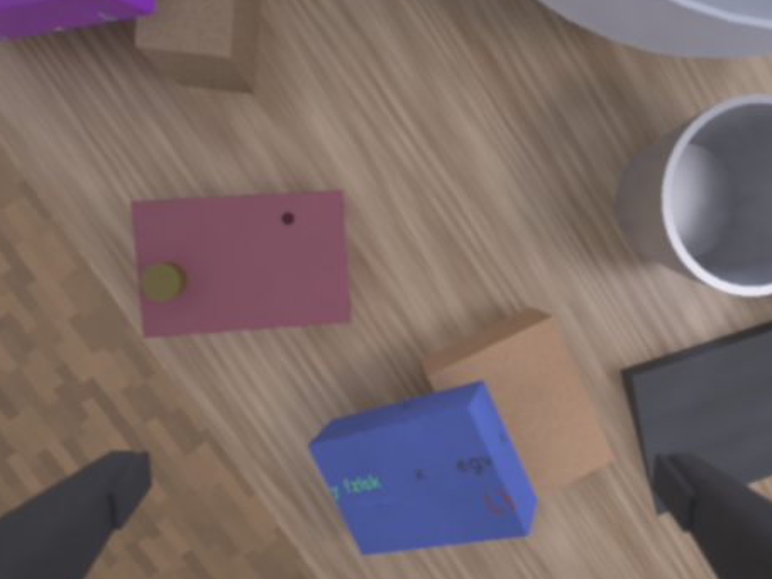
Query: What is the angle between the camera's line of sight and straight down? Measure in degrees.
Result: 8 deg
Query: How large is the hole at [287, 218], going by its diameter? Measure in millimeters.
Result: 6 mm
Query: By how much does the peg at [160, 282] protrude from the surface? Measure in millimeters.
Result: 11 mm
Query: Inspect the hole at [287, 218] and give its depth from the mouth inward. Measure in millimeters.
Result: 5 mm
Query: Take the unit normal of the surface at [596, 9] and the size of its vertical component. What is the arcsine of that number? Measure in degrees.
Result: 6 deg
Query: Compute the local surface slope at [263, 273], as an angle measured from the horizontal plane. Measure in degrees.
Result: 0 deg
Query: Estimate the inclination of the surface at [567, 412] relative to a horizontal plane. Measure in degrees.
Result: 0 deg
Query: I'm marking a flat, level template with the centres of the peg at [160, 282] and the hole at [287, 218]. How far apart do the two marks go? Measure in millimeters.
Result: 56 mm
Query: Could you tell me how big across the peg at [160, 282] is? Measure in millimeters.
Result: 15 mm
